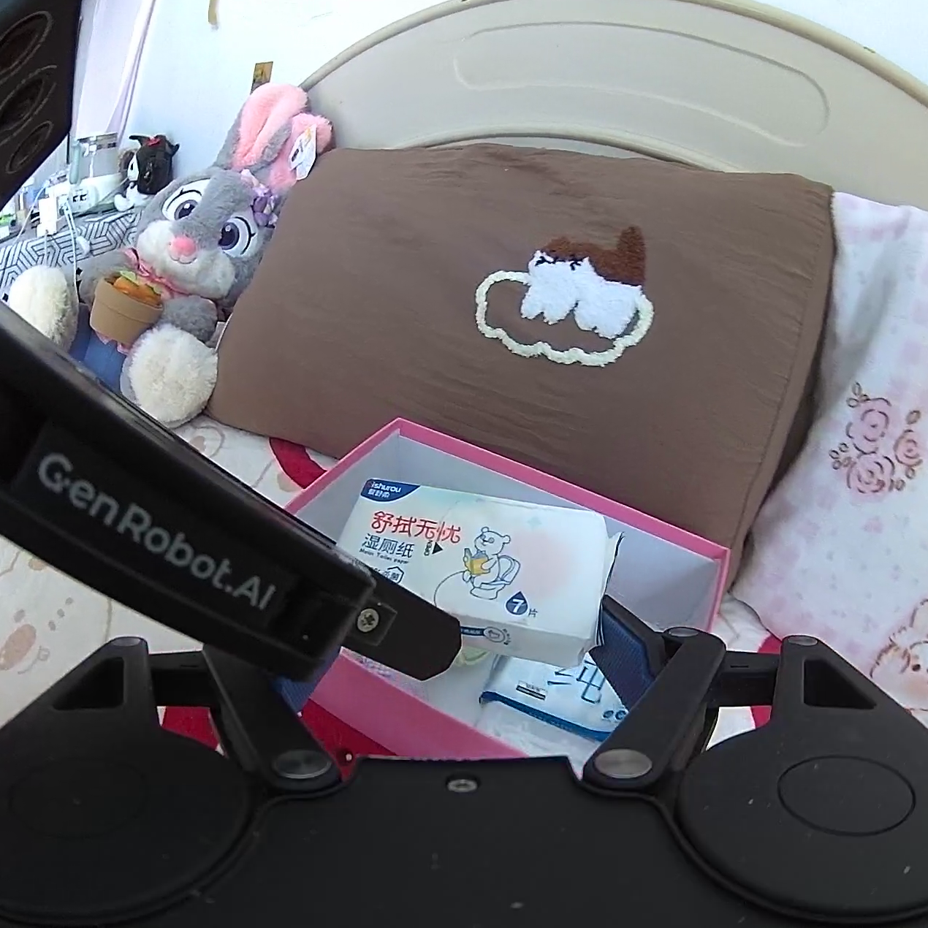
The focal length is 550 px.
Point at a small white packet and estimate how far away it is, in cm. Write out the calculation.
Pixel: (521, 573)
Edges: (340, 538), (603, 594)
Apparent size = sqrt((603 - 340)^2 + (594 - 538)^2) = 269 px
Real size ≈ 7.3 cm
Distance = focal length * real size / apparent size = 550 * 7.3 / 269 = 14.9 cm
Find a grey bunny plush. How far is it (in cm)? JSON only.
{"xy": [204, 230], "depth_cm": 58.1}
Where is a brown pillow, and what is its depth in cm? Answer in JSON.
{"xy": [354, 329], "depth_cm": 51.7}
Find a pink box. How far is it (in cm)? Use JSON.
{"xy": [667, 573], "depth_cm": 39.2}
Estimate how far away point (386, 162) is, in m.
0.549
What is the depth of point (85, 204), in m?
1.072
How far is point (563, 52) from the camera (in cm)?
41.8
